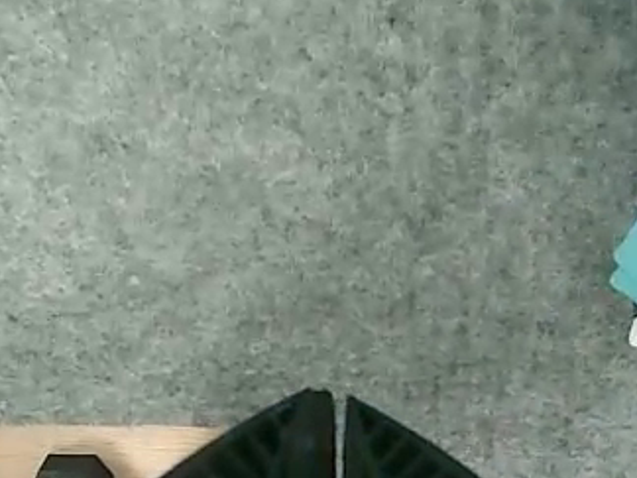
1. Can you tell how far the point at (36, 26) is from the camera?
0.195 m
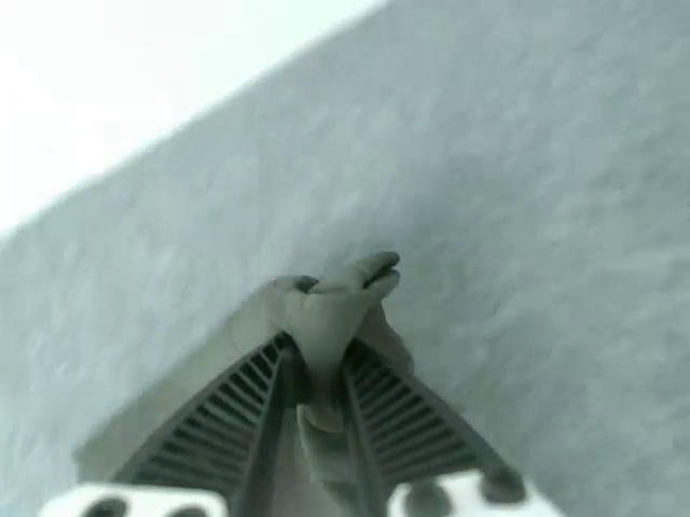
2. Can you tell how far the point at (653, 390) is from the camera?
0.291 m
